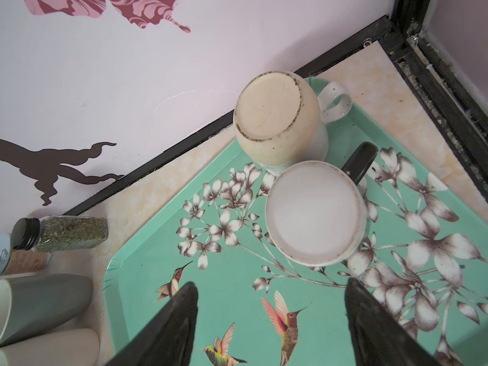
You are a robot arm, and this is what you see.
From the camera's view, to reach the spice jar, which way must the green tray at pixel x=238, y=301 travel horizontally?
(A) right
(B) left
Answer: (B) left
Which horizontal direction in the frame leads the cream speckled mug at pixel x=278, y=116 to the spice jar?
(A) right
(B) left
Answer: (B) left
Which side of the image would the black mug at pixel x=315, y=212 move toward on its way to the spice jar, the left or the right?
(A) right
(B) left
Answer: (B) left
Would a 100 millimetres advance along the gripper axis move the fingertips beyond the level of the spice jar?
(A) Yes
(B) No
Answer: (B) No
To get to the black mug at pixel x=315, y=212, which way along the depth axis does the green tray at pixel x=238, y=301 move, closer to the camera or farther from it?
(A) closer
(B) farther
Answer: (A) closer
Looking at the spice jar, would the cream speckled mug at pixel x=278, y=116 have to come closer to the camera or go farther from it to end up there?
(A) farther
(B) closer
Answer: (A) farther
